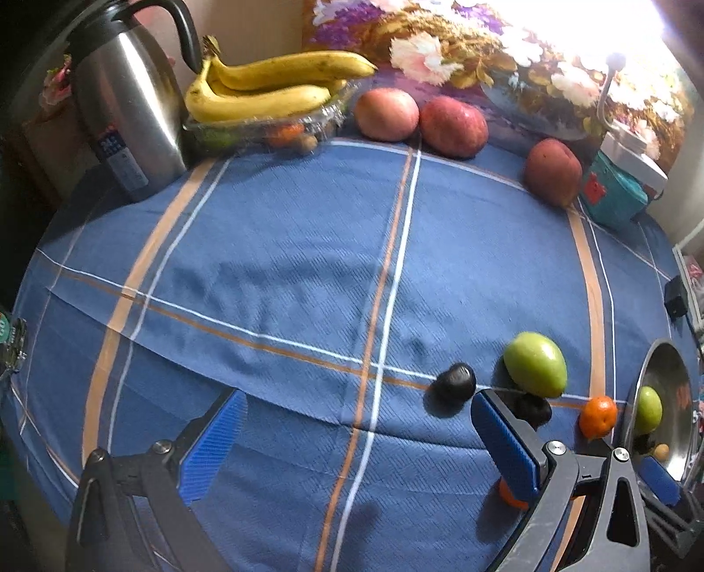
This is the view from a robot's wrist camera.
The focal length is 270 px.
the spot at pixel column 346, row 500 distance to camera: 5 inches
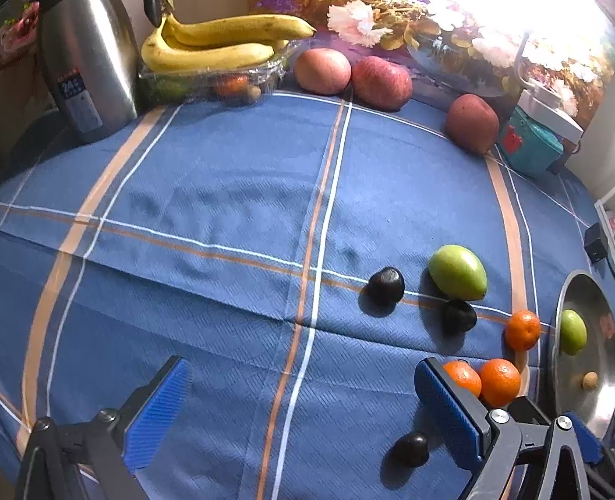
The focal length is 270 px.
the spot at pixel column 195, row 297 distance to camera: 7 inches
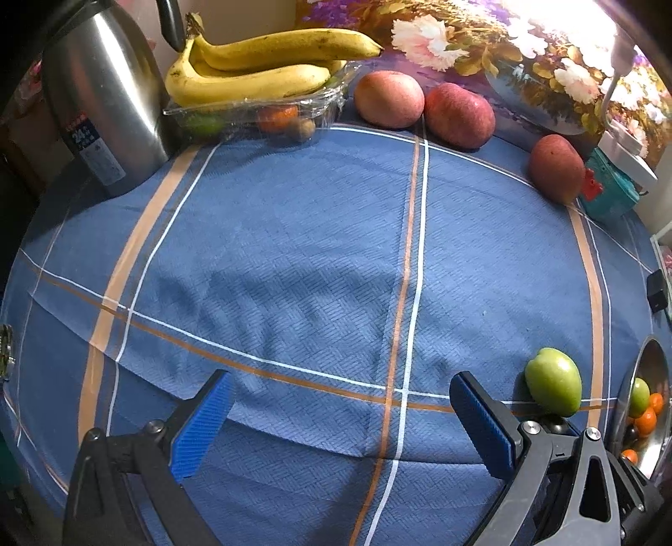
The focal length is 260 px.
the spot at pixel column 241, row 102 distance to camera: 6 inches
